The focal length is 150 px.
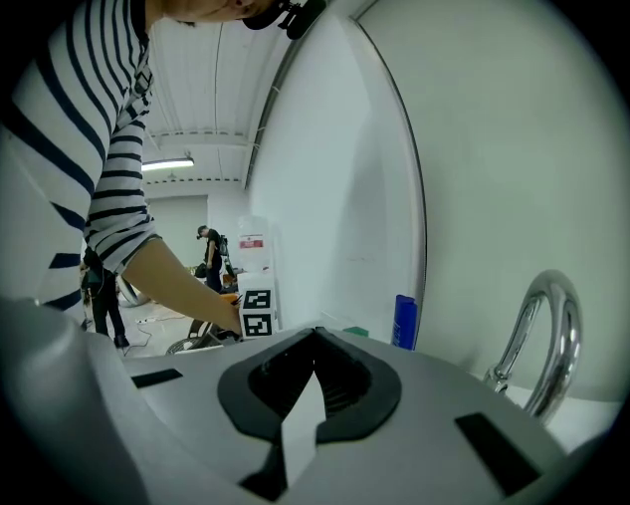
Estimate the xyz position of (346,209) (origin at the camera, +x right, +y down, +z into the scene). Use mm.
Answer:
(97, -130, 441)

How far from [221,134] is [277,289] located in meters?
2.505

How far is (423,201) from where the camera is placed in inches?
15.11

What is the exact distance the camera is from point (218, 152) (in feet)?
7.336

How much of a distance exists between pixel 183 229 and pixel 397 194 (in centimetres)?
448.1

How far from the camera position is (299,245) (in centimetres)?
78.4

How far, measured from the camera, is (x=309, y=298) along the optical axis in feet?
2.349

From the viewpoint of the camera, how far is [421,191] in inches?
15.25

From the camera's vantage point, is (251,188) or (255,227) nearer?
(255,227)

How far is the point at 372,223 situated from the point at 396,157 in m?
0.209

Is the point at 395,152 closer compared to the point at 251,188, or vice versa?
the point at 395,152

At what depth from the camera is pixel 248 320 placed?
9.82 inches

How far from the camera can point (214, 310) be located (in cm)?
23.1

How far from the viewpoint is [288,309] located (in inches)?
41.03

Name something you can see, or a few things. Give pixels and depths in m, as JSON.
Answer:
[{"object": "red-and-white sign", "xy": [253, 242], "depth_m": 1.103}]

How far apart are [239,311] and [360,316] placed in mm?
329

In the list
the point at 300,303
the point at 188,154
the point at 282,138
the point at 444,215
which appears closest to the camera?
the point at 444,215

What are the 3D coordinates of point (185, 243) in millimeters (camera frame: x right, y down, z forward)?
(-3259, -225, 3101)
